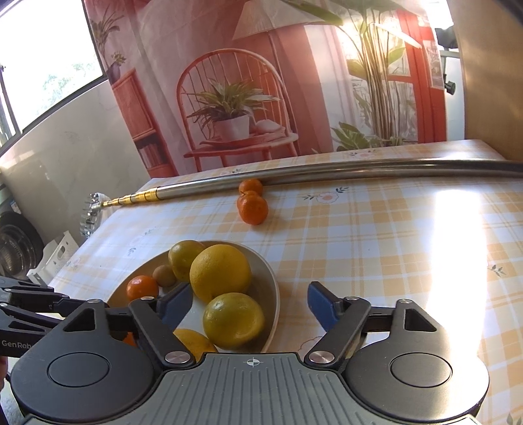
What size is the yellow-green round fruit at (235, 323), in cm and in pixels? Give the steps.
Physical span ≈ 4.0 cm
Endpoints: (219, 295), (246, 343)
Span in pixels = √((246 − 219)² + (343 − 295)²) = 55 px
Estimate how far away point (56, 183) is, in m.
1.102
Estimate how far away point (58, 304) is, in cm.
16.6
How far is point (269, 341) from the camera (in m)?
0.166
